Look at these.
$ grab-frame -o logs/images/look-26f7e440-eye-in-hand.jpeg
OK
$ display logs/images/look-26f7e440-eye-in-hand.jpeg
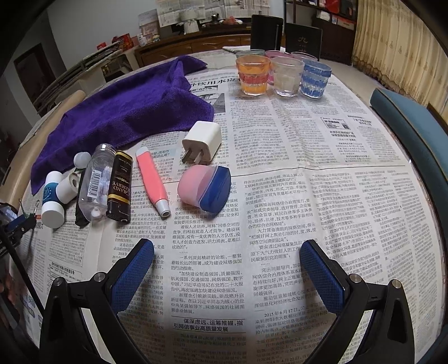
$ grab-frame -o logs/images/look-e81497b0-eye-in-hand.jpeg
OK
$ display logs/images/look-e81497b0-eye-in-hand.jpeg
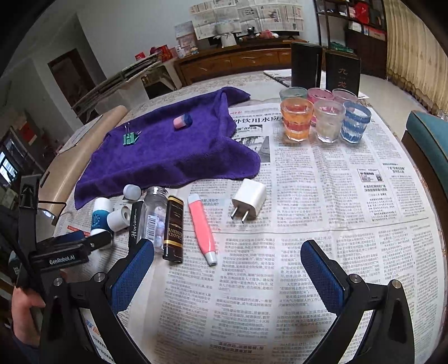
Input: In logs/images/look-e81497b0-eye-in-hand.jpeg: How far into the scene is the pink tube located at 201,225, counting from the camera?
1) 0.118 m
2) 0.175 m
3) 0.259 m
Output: 2)
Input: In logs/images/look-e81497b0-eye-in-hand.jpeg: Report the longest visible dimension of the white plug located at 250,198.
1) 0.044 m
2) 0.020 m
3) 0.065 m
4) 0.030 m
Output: 1)
